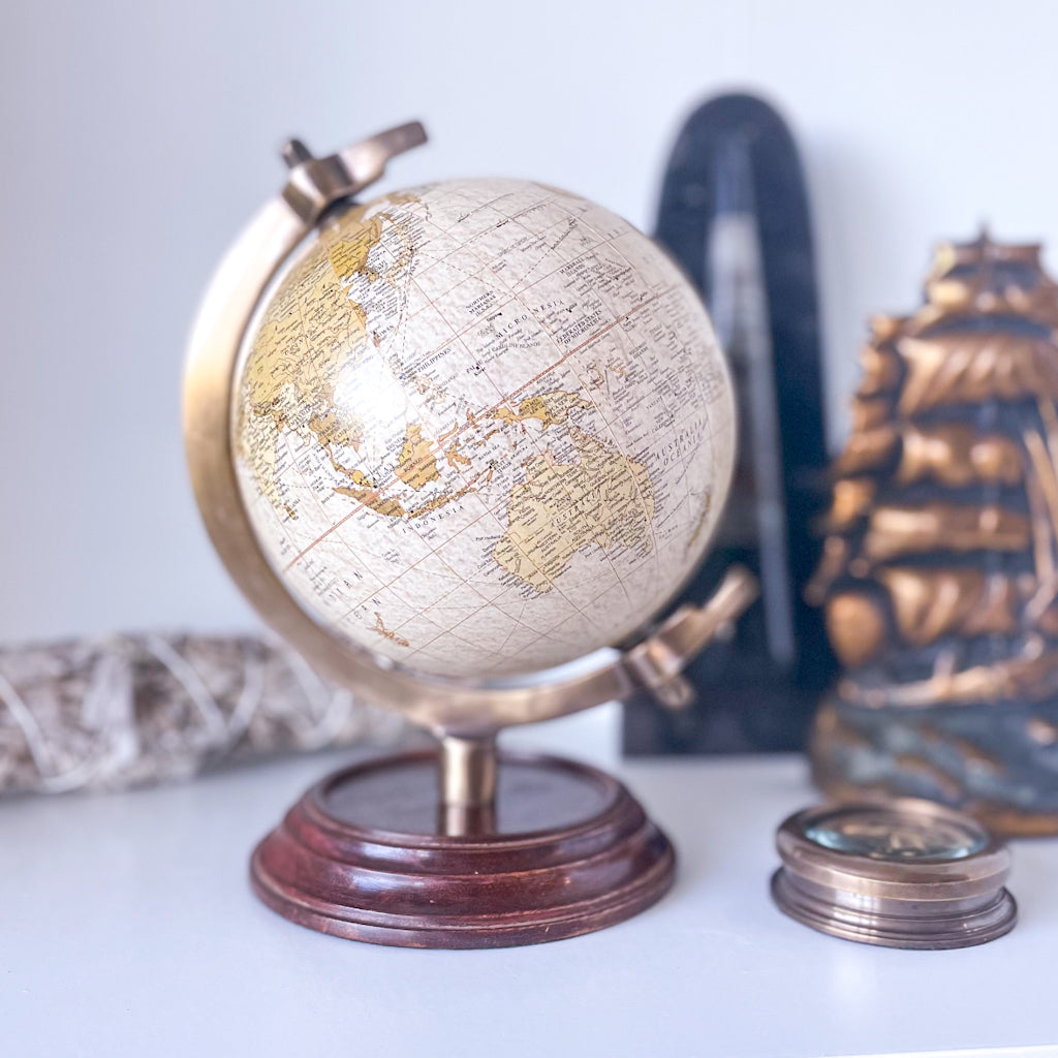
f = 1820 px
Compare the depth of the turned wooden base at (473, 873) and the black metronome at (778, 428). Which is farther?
The black metronome.

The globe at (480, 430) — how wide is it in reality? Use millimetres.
122 mm.

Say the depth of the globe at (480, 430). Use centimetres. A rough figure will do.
42 cm.

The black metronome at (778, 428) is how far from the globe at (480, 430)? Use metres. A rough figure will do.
0.20 m.

